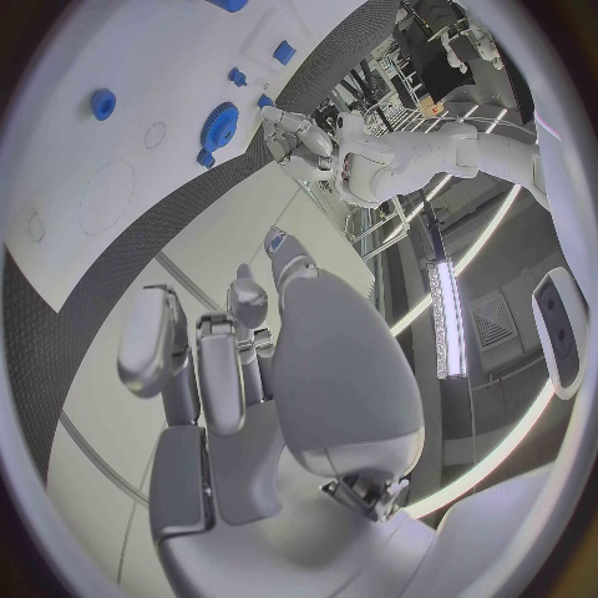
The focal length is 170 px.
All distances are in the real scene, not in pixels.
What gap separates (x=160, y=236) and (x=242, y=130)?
0.710 feet

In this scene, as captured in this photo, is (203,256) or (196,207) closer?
(196,207)

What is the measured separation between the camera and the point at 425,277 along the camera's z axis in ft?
7.210

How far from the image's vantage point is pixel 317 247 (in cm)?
140.7

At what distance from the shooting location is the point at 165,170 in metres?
0.144

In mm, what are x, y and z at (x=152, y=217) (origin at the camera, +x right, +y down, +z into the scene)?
(-211, -98, 187)

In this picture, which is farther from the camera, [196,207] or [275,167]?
[275,167]

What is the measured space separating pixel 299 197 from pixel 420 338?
2306 mm

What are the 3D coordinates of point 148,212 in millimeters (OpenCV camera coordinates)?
(-202, -97, 170)

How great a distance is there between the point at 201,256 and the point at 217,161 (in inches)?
29.30

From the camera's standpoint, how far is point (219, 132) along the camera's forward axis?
165 millimetres

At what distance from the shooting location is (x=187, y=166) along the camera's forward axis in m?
0.182

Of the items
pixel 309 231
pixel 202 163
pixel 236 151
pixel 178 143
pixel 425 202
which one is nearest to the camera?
pixel 178 143

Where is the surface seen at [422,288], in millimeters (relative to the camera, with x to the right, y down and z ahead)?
(2023, -136, 2194)

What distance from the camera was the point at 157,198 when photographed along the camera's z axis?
0.168 meters

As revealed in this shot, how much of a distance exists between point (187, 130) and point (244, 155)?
25.5 cm

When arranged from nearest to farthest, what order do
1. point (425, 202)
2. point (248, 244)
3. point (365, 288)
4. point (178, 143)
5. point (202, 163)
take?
point (178, 143), point (202, 163), point (425, 202), point (248, 244), point (365, 288)

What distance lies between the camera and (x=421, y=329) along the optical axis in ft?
6.908

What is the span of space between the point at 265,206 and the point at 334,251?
0.682 meters

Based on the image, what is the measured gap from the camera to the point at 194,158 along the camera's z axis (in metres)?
0.185

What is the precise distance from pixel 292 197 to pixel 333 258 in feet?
1.841

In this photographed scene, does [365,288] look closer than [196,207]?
No

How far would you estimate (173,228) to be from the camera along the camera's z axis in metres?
0.282
